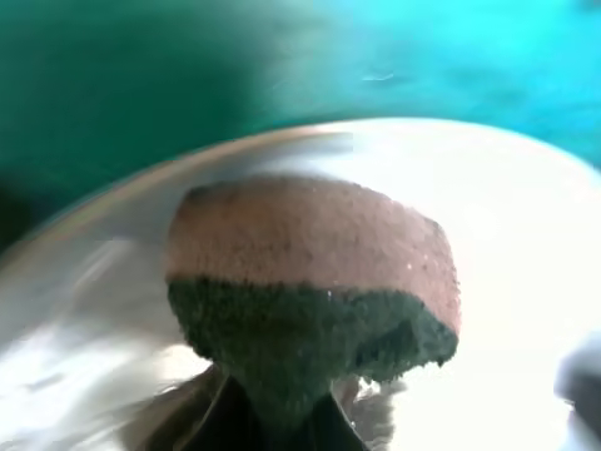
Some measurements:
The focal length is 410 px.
- the plate at pixel (523,251) camera depth (inches): 4.4
- depth to the point at (441,70) (inches): 3.6
- distance camera to the point at (482,352) (inches): 4.8
